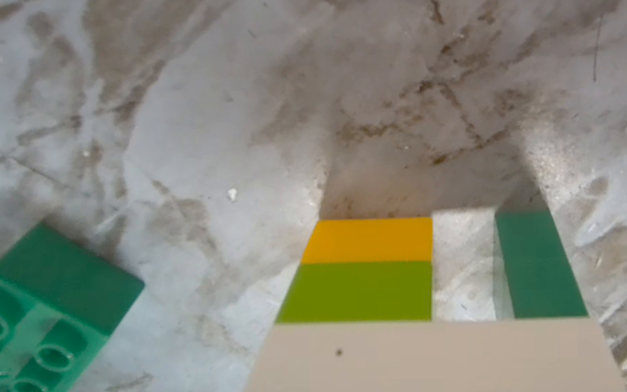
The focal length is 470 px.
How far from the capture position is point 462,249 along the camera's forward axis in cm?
13.0

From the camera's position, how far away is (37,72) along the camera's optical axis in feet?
0.419

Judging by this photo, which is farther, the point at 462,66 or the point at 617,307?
the point at 617,307

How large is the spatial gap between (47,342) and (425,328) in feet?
0.324

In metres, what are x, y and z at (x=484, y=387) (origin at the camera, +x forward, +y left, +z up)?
(0.075, -0.028, -0.029)

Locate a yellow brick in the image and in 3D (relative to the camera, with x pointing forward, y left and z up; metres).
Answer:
[368, 240], at (0.119, -0.015, -0.010)

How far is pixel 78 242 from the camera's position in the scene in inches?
6.06

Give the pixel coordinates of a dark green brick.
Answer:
(542, 266)

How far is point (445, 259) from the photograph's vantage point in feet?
0.435

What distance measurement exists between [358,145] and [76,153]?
7.1 centimetres

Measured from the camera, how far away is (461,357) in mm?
80

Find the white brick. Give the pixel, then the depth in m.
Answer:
(430, 362), 0.081 m

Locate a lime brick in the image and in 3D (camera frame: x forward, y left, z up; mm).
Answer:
[358, 291], at (104, -11, -19)

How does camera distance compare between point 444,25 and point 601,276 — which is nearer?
point 444,25

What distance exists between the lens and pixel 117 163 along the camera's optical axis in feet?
0.449

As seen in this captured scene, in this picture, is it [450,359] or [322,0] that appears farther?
[322,0]

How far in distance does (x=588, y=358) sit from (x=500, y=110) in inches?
2.17

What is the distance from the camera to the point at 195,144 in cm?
12.9

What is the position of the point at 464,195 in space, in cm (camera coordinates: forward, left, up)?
(12.0, -4.0, 0.0)

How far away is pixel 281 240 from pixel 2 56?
7.5 cm

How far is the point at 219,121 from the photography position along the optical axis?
0.124 meters
